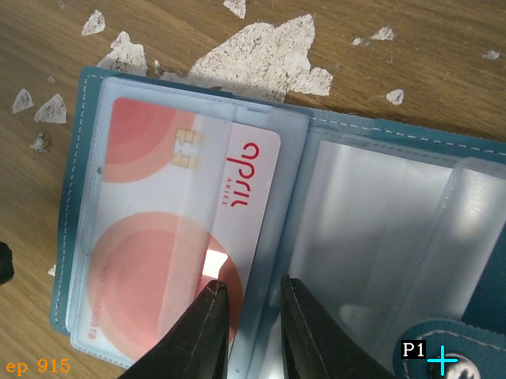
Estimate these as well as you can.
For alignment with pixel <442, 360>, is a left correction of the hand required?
no

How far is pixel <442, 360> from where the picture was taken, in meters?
0.071 metres

